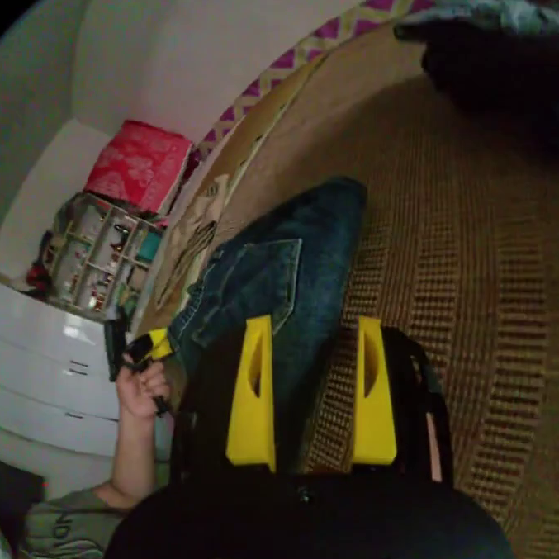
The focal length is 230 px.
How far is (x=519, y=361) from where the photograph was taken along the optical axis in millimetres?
122

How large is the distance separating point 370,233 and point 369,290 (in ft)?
0.308

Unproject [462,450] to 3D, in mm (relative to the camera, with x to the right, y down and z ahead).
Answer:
(161, 147, 125)

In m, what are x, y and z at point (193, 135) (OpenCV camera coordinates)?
(-1.375, -2.267, 3.209)

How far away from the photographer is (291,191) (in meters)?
0.584

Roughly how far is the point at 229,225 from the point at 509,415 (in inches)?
34.13

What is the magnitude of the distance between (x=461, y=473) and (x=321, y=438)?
0.172 metres

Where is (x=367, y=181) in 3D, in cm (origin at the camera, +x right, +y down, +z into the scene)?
(15.3, -18.3, 38.6)

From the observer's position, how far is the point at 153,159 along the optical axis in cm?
318.6

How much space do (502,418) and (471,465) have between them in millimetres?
51

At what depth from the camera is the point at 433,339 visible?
7.75 inches

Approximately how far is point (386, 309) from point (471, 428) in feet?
0.532

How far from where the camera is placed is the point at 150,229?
11.937 ft

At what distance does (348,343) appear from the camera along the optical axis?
0.278 meters

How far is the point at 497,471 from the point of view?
91mm

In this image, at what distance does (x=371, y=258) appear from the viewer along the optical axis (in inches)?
12.09

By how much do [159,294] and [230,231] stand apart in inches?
21.64

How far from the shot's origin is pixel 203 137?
3.222m
